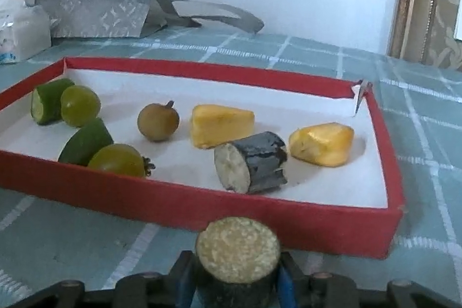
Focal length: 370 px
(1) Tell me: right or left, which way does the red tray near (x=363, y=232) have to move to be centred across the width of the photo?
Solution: left
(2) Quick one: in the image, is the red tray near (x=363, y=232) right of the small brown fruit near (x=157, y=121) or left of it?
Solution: right
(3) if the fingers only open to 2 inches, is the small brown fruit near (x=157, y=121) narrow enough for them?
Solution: yes
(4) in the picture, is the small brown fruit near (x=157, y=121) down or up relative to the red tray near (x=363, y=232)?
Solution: up
